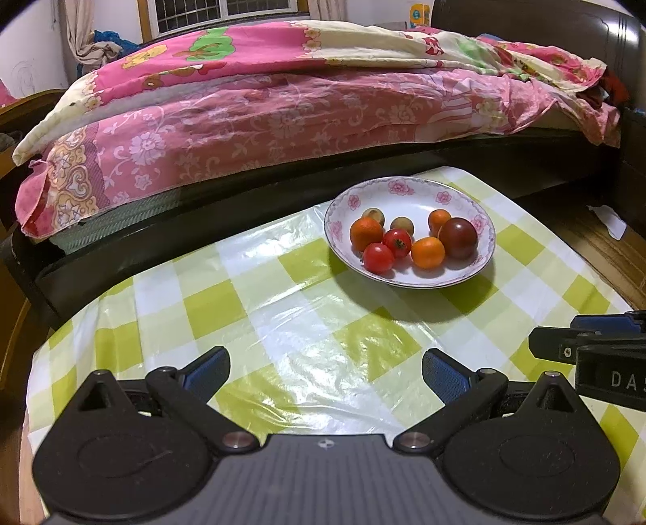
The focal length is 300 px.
Which one is deeper in the image, the point at <557, 353> or the point at <242, 186>? Answer in a sentence. The point at <242, 186> is deeper.
Now find how far the point at <333, 427> is from the point at <557, 353>. Tell me briefly. About 15.5 cm apart.
Along the viewing direction, how far away is the point at <278, 36>? Answer in a sentence. It's 32.4 cm away.
Estimate the camera's range to the point at <177, 253>. Tell me briefly. 33.6 cm.
Which is farther from the spot the photo was taken from, the point at <359, 120> or the point at <333, 427>? Answer in a sentence. The point at <359, 120> is farther.
